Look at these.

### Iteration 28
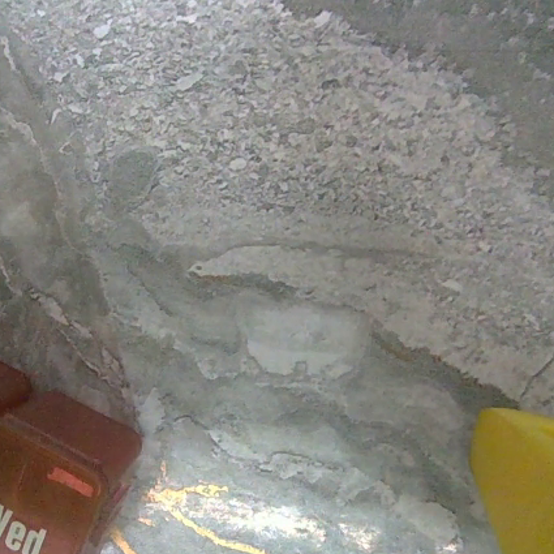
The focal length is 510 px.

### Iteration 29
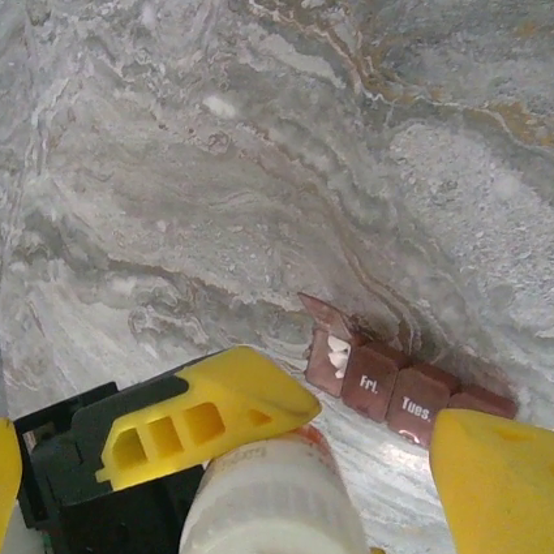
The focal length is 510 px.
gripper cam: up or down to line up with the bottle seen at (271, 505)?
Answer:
Down
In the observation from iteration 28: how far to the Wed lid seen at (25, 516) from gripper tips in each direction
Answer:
3.7 centimetres left; 1.3 centimetres down; 0.6 centimetres back
